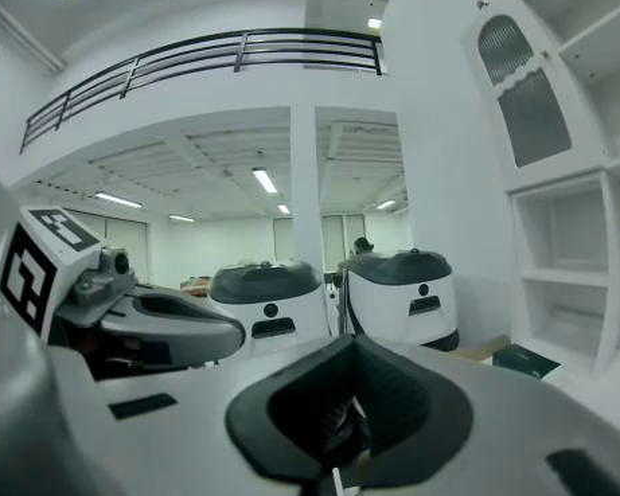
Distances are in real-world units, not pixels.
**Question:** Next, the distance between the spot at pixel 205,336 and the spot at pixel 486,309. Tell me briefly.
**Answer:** approx 120.3 cm

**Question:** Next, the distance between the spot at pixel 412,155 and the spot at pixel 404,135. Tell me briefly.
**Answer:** approx 25.6 cm

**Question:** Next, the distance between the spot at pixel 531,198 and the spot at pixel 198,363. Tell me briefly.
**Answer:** approx 80.9 cm

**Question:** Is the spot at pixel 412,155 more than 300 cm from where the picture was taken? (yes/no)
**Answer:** No.

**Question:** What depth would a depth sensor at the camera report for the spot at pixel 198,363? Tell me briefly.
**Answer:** Close to 12.8 cm.

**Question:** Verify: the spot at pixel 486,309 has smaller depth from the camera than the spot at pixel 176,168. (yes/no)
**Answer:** Yes.

